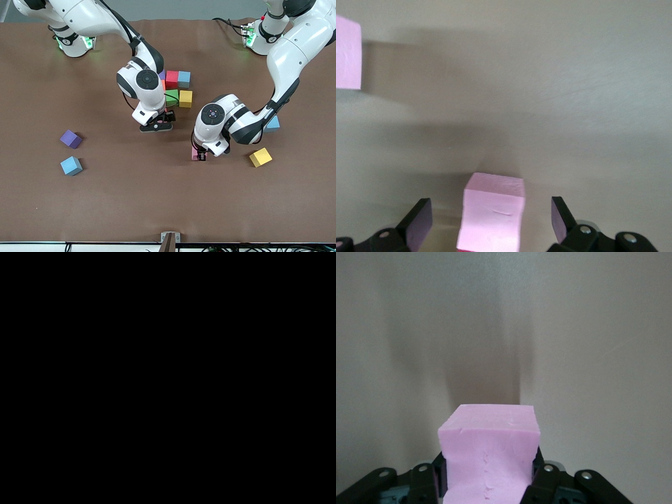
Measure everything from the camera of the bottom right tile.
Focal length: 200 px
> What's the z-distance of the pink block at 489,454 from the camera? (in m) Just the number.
0.126
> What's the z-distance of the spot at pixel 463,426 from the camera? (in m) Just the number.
0.126
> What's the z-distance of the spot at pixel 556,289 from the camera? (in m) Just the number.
0.204
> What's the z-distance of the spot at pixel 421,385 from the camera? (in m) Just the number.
0.212
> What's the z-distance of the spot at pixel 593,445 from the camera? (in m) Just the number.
0.234
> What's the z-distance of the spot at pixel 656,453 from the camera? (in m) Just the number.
0.240
